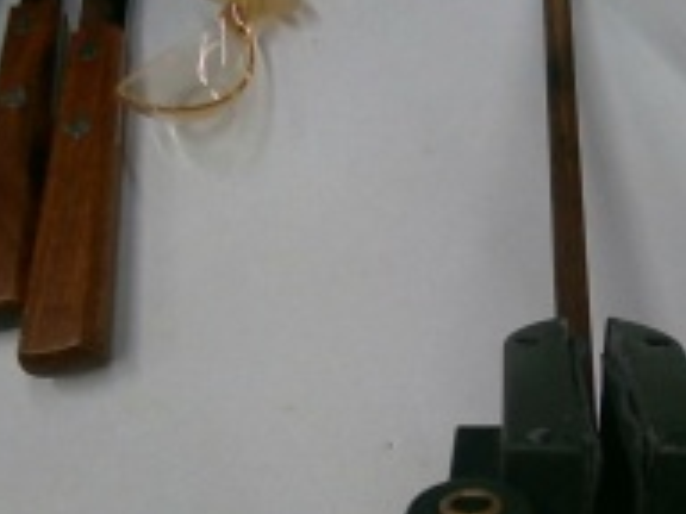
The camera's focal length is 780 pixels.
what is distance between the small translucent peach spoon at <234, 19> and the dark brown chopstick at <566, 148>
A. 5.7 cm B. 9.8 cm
B
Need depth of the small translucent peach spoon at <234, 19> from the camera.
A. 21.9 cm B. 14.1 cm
A
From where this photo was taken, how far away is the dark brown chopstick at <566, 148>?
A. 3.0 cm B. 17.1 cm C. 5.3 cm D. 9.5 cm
B
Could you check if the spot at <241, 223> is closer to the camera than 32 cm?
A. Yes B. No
A
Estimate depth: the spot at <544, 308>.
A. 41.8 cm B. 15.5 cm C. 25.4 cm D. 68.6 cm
B
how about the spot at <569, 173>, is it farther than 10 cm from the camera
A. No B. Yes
B
